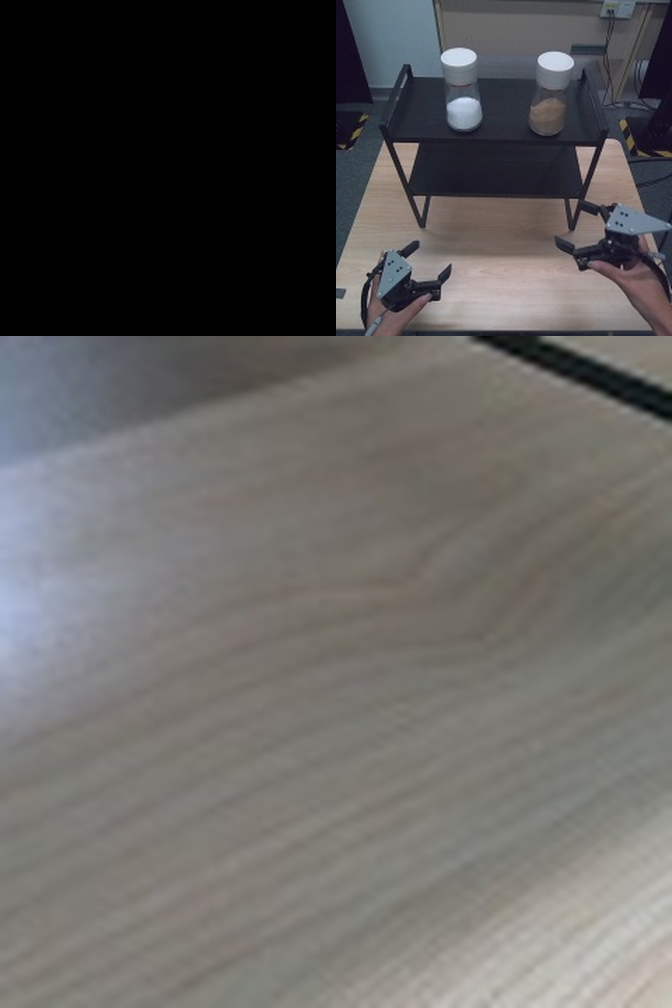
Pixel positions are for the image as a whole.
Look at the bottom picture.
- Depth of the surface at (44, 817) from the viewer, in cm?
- 24.4 centimetres
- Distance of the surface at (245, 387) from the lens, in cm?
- 39.8 centimetres
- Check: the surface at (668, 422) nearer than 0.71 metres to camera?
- yes
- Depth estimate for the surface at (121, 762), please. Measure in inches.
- 10.2 inches
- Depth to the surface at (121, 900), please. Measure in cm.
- 23.0 centimetres
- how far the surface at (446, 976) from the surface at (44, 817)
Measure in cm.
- 6.7 centimetres
